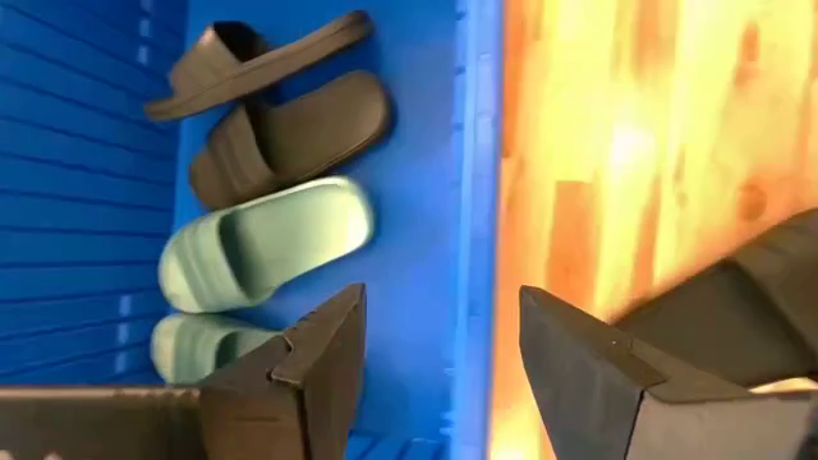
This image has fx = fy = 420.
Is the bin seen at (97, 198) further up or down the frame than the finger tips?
The bin seen at (97, 198) is further up in the frame.
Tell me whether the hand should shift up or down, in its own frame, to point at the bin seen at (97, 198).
Move down.
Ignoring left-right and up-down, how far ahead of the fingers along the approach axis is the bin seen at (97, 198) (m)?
Close to 0.294 meters.
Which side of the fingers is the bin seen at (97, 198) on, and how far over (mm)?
From here, 321 millimeters to the left.
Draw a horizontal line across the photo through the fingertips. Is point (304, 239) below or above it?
In the photo, point (304, 239) is above the fingertips.
